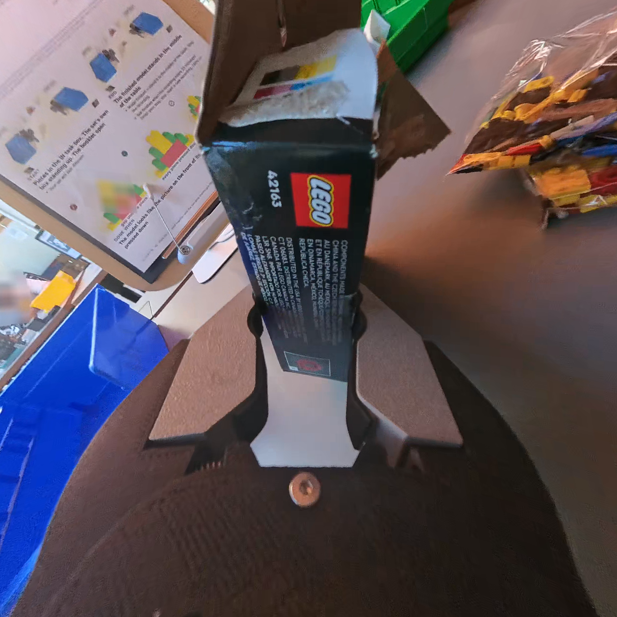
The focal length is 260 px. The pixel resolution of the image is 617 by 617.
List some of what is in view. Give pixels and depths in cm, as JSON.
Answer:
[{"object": "black lego box", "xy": [300, 234], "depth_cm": 7.6}]

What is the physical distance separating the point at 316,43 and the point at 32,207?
383mm

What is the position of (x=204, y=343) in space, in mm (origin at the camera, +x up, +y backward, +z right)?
(-12, -90, -36)

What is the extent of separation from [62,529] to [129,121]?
1.350 feet

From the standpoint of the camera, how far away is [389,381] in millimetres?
77

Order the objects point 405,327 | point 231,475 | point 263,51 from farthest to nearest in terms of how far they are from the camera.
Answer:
point 405,327 > point 263,51 > point 231,475

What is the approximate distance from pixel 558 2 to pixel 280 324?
17.11 inches

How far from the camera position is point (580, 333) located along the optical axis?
120mm

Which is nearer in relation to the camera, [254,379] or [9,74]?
[254,379]

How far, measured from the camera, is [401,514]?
0.152ft

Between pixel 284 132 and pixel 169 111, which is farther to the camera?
pixel 169 111

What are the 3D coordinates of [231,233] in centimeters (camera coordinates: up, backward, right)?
(13.1, -45.3, -13.5)

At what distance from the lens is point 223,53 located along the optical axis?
6.1 cm

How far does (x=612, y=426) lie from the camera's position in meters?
0.10

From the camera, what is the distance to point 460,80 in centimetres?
29.2

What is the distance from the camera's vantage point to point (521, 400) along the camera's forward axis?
0.12m

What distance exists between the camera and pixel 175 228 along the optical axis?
326 mm

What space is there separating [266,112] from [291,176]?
0.053 feet
